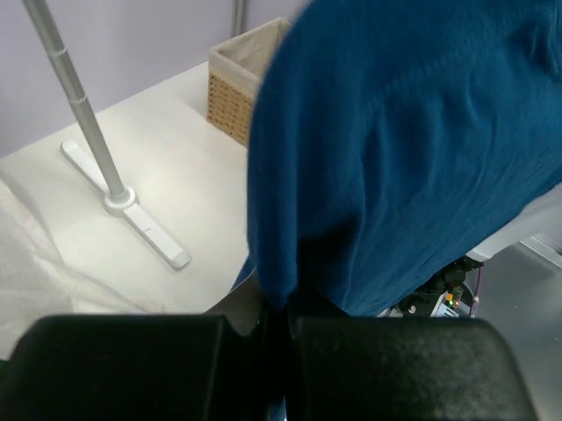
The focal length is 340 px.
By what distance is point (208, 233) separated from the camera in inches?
25.58

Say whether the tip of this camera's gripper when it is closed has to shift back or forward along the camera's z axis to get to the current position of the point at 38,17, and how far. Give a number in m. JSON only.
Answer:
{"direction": "forward", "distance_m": 0.201}

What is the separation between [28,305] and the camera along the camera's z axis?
36.6 centimetres

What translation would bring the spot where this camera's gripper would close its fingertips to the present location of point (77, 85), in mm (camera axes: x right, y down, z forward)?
(-256, -181, 277)

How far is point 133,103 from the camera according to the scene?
2.675ft

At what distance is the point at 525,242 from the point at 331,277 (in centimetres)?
86.1

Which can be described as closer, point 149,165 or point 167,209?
point 167,209

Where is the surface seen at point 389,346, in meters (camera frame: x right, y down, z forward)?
(0.010, 0.013, 0.033)

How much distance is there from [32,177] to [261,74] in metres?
0.558

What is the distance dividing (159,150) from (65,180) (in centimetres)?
19.0

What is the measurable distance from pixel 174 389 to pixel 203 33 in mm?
1005

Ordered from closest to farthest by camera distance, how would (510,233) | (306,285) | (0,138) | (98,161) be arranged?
(306,285) < (510,233) < (98,161) < (0,138)

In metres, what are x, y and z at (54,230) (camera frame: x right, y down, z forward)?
(-0.399, 0.029, 0.595)

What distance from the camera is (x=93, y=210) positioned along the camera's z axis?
631mm

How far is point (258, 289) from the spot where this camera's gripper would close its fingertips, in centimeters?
5.3

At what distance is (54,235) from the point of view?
0.590 meters

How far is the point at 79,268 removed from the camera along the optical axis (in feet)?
1.855

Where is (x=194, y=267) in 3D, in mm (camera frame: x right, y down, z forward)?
(-155, 96, 604)

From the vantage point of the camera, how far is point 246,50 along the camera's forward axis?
770mm

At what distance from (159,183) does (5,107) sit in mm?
297

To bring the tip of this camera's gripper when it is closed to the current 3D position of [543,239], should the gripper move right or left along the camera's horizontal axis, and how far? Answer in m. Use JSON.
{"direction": "right", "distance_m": 0.605}

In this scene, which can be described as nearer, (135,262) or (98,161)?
(98,161)

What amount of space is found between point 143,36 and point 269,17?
342mm

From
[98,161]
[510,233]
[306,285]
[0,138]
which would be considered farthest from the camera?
[0,138]

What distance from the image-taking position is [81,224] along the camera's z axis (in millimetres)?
610

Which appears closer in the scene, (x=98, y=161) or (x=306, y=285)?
(x=306, y=285)

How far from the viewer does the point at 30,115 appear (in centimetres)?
66.0
